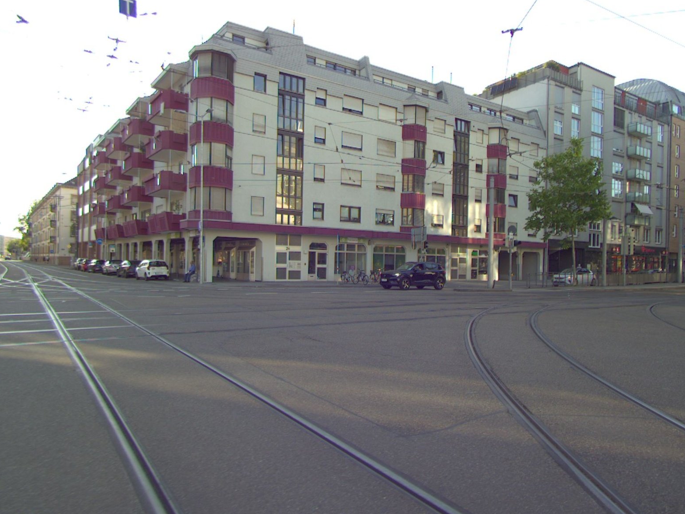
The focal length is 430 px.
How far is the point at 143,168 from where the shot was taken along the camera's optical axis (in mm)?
38380

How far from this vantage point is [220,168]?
1101 inches

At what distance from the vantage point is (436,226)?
39.5 metres

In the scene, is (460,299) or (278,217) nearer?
(460,299)

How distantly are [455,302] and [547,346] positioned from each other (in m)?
7.50

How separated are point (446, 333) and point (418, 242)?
24412 mm

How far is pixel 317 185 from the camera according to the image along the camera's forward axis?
3275cm

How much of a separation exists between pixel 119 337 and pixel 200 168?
2066 cm

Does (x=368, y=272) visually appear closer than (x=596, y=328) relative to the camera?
No

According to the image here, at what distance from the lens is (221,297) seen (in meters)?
15.6

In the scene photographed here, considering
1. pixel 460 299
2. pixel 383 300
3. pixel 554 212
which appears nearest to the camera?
pixel 383 300

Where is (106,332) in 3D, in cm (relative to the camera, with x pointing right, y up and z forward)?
(-459, -141, 830)

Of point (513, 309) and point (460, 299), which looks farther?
point (460, 299)

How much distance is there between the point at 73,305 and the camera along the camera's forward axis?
1250 cm

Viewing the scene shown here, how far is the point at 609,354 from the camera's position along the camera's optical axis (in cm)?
737

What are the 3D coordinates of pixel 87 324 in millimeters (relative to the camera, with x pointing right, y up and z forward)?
(-5550, -1421, 9251)

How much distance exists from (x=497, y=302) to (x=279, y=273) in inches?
717

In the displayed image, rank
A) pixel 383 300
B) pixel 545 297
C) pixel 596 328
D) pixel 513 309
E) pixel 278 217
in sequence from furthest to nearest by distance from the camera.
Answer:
pixel 278 217 → pixel 545 297 → pixel 383 300 → pixel 513 309 → pixel 596 328

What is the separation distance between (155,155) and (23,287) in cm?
1727

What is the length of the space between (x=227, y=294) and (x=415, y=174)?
26.0 meters

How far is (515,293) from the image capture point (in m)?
20.7

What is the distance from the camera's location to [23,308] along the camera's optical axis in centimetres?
1153

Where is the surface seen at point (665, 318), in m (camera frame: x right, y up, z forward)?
(9.03, -1.66, 12.43)
